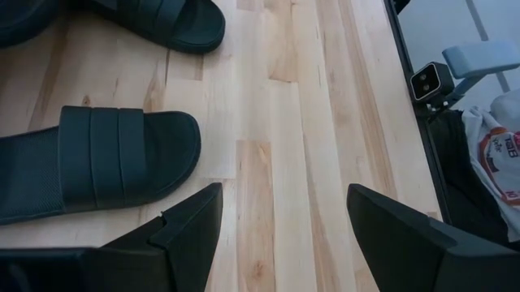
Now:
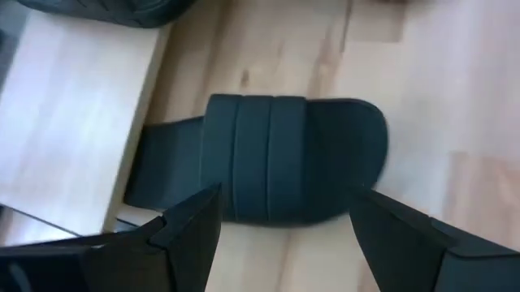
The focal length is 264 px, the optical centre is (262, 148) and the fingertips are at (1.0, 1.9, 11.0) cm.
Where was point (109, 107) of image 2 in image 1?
out of view
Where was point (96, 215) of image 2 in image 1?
out of view
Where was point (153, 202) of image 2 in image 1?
out of view
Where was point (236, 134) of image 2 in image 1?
[91, 135]
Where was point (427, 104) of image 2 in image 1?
[221, 114]
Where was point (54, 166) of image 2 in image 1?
out of view
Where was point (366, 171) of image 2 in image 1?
[189, 153]
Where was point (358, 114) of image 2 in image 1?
[180, 120]
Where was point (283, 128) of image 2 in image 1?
[129, 129]
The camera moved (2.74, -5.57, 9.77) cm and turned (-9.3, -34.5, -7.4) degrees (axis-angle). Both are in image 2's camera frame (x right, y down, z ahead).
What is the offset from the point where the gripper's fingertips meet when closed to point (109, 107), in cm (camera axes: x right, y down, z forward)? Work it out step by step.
In image 1: out of view, so can't triangulate
Depth ≈ 23.6 cm
Right of the camera = (x - centre x) × depth / focal length = (109 - 262) × 23.6 / 264 = -13.7 cm
Down from the camera = (y - centre y) × depth / focal length = (107 - 148) × 23.6 / 264 = -3.7 cm
From the fingertips = (right, down, depth) - fingertips = (-13.7, -3.7, 23.6) - (1.0, 1.9, 11.0) = (-14.7, -5.6, 12.6) cm
Between the fingers? no
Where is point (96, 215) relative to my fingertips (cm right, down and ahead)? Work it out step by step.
In image 1: out of view, so can't triangulate
Depth ≈ 21.5 cm
Right of the camera ≈ -13.7 cm
Down from the camera ≈ 5.5 cm
From the fingertips = (right, down, depth) - fingertips = (-13.7, 5.5, 21.5) - (1.0, 1.9, 11.0) = (-14.7, 3.6, 10.5) cm
Between the fingers? no
